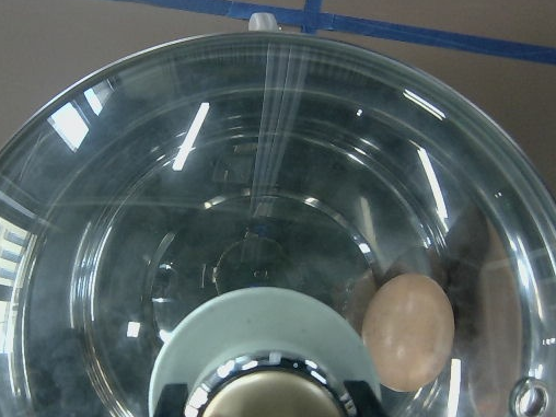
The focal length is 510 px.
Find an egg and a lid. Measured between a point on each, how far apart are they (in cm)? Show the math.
Egg: pixel (409, 317), depth ~ 24.6 cm
Lid: pixel (212, 166), depth ~ 25.4 cm
Gap across the image ~ 12.1 cm
Depth gap = 25.4 - 24.6 = 0.8 cm
Straight-line distance = sqrt(gap across the image**2 + depth gap**2) = sqrt(12.1**2 + 0.8**2) = 12.1 cm
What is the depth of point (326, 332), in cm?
14.9
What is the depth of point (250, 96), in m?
0.214
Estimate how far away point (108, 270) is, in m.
0.254
